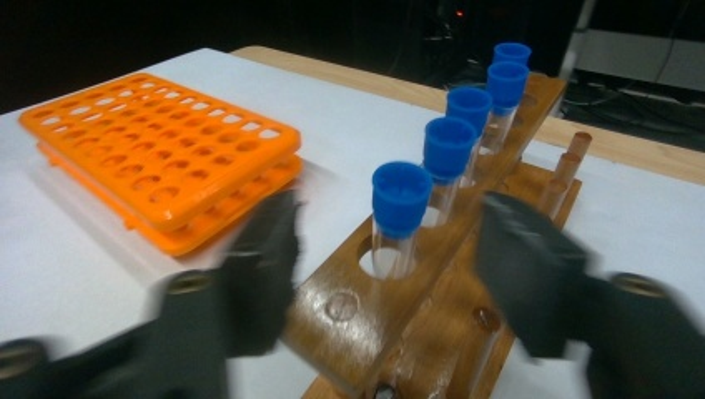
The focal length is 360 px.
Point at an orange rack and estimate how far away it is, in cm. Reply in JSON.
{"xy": [180, 157], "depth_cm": 25.6}
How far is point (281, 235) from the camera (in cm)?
7.9
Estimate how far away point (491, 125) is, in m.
0.166
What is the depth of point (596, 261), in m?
0.228
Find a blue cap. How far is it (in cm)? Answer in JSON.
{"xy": [507, 73], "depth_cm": 15.6}
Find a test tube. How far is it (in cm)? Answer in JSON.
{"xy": [403, 183], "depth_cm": 10.1}
